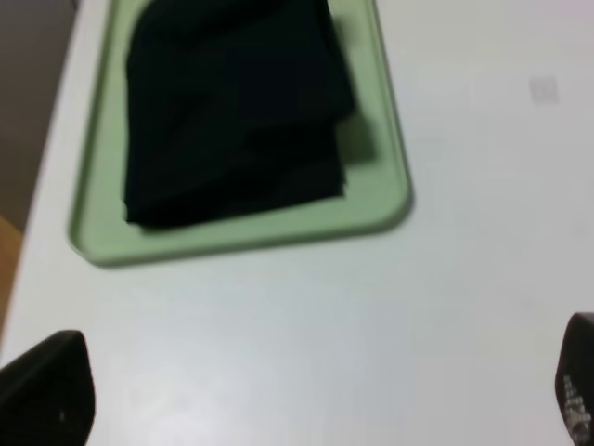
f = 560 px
Report the depth value at the spot at (445, 387). approx. 35 cm
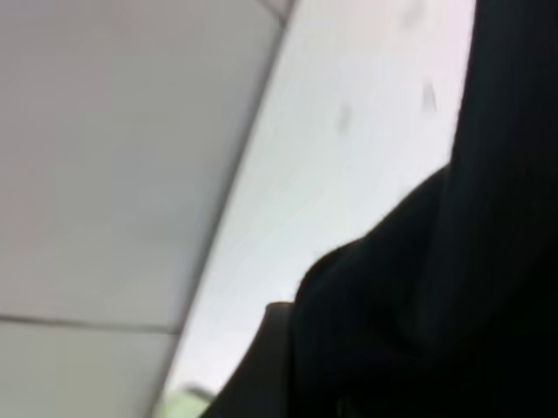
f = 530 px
Report the depth value at the spot at (102, 172). approx. 46 cm
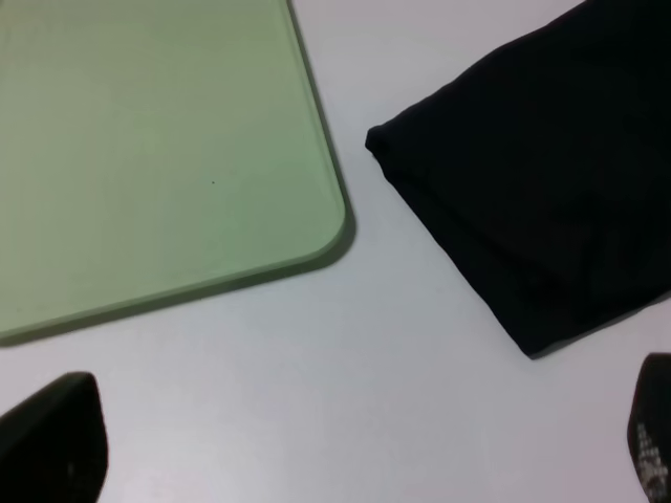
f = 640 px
Report the depth value at the spot at (448, 376). approx. 37 cm
